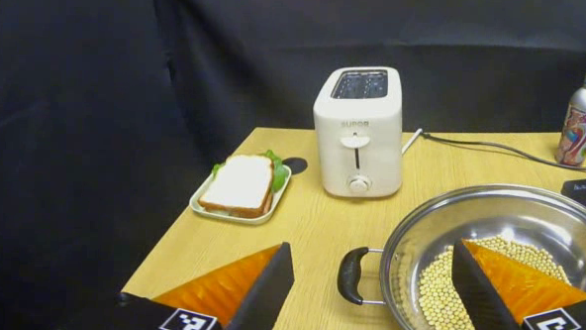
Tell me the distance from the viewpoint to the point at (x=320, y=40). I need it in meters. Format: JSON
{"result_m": 0.659}
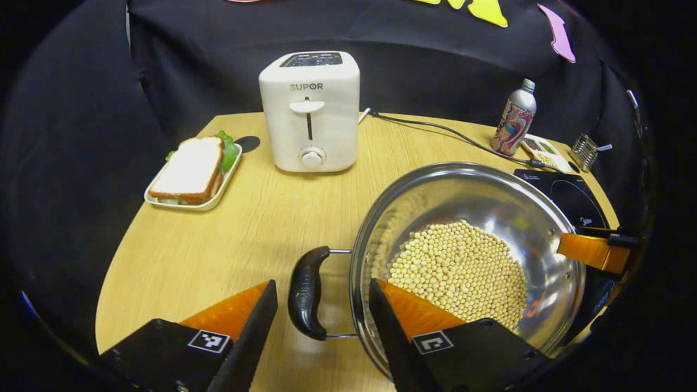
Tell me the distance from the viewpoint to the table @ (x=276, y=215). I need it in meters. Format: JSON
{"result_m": 0.253}
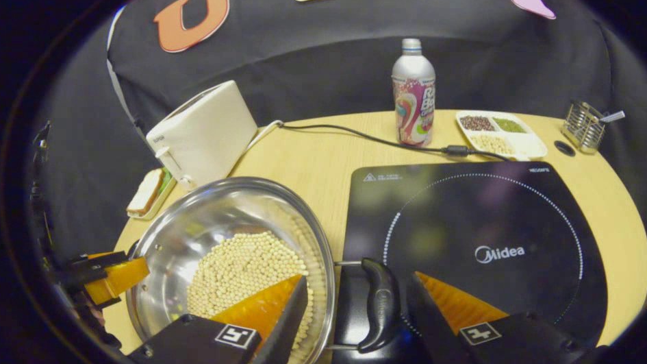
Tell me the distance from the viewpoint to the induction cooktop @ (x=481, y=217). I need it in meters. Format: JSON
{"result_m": 0.166}
